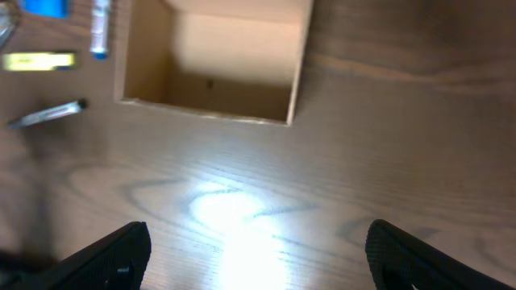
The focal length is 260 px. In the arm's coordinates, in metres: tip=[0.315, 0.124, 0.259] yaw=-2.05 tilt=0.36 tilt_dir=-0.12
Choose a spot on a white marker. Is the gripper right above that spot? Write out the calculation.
White marker: pixel (101, 28)
Where the gripper would land: (283, 151)
Error right in the image ≈ -0.259 m
Error up in the image ≈ 0.172 m
Image right, in the arm's axes = (cos(yaw), sin(yaw)) = (cos(-2.05), sin(-2.05)) = (-0.461, -0.887)
Image up, in the arm's axes = (-sin(yaw), cos(yaw)) = (0.887, -0.461)
Move = error right × image right + error up × image up = -0.259 × (-0.461, -0.887) + 0.172 × (0.887, -0.461) = (0.272, 0.150) m
Goal = tip + move = (0.315, 0.124) + (0.272, 0.150) = (0.587, 0.274) m
Distance to move = √(0.272² + 0.150²) = 0.311 m
Lined up (within 0.02 m)? 0.311 ≥ 0.02, so no
